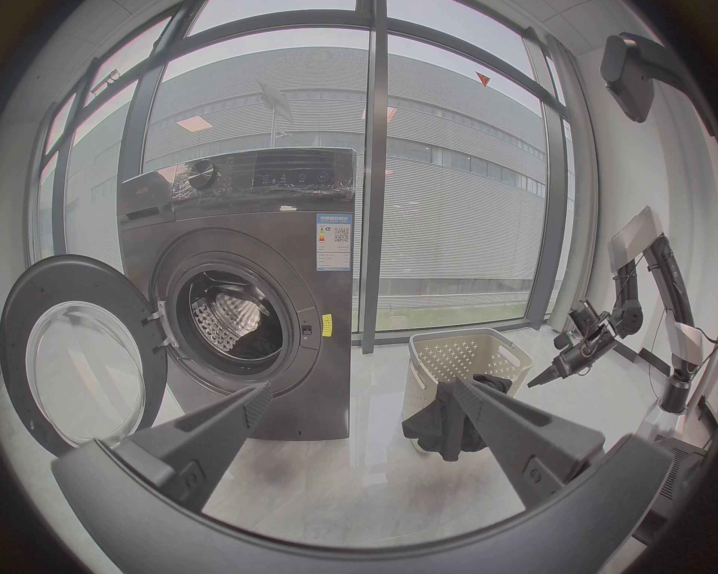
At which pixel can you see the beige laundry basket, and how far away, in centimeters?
(463,351), 67.2 centimeters

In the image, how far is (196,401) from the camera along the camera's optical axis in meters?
0.443

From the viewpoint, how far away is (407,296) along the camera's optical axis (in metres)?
1.164

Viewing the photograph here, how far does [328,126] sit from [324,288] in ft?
3.043

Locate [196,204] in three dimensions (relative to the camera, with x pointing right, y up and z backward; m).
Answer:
(-0.313, 0.160, -0.293)

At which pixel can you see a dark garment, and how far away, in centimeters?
(445,418), 37.5 centimeters

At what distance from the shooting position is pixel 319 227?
0.349 metres

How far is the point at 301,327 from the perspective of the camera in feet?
1.365

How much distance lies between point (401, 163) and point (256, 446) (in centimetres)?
139.6

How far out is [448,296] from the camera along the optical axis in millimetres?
1213

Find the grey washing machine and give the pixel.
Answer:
(248, 247)

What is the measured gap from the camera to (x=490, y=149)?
3.047 ft

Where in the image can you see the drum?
(228, 321)

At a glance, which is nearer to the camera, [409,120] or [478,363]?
[478,363]

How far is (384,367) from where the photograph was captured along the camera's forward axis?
0.962 meters

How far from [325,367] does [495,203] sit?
1.370 meters

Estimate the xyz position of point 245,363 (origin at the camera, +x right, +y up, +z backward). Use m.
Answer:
(-0.324, -0.223, -0.492)

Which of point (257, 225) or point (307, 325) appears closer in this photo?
point (257, 225)

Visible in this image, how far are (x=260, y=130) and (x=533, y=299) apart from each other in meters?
2.256

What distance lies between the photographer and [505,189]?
102.7 centimetres

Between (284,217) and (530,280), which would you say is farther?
(530,280)
